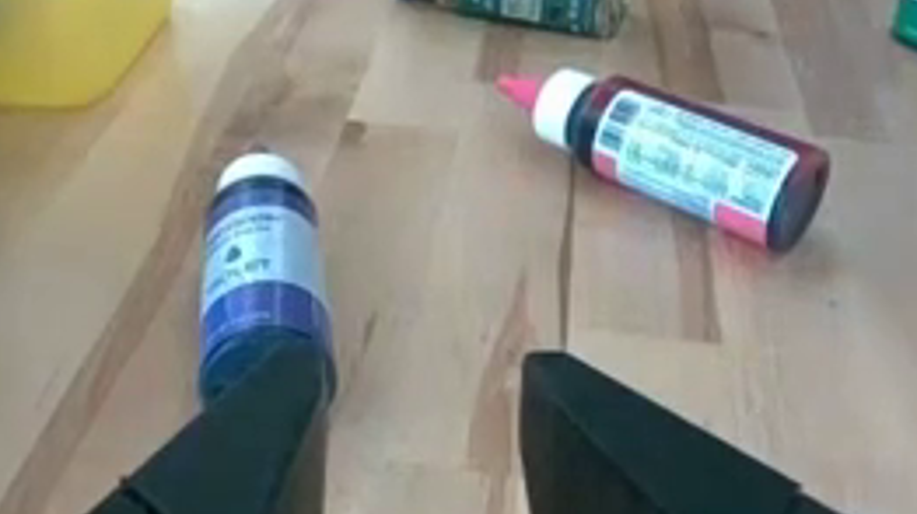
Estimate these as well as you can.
In the photo, compared with the purple-label bottle at 260,274, is the small red-tipped bottle at 680,152 down or up?
Up

Would the robot find the small red-tipped bottle at 680,152 too wide for its fingers, which open to 7 cm? Return a boolean.
False

Across the image, toward the small red-tipped bottle at 680,152, which way does the purple-label bottle at 260,274 need to go? Left or right?
Right

